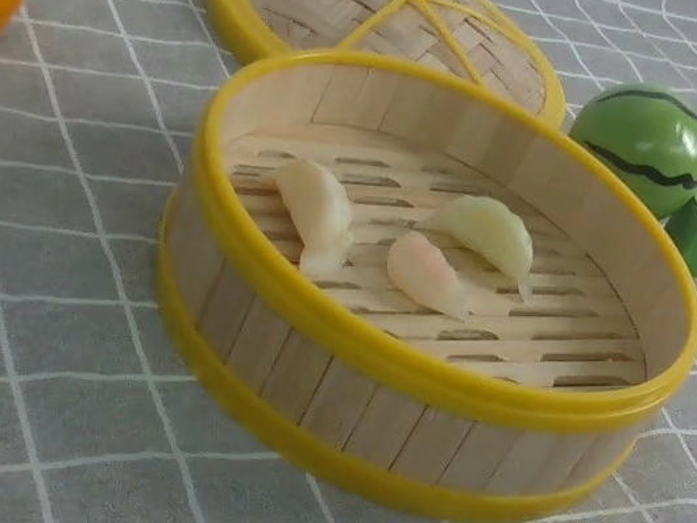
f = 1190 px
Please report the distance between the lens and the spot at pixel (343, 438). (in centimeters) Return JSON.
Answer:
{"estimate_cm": 43.3}
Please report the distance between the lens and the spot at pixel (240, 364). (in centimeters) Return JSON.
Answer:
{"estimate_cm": 44.1}
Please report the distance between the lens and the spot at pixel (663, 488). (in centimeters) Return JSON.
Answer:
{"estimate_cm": 52.5}
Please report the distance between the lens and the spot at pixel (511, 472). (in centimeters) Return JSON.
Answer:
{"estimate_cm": 44.4}
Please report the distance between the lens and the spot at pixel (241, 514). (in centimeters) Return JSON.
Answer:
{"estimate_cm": 41.7}
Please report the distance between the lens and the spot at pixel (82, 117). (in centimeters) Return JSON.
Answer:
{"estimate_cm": 55.3}
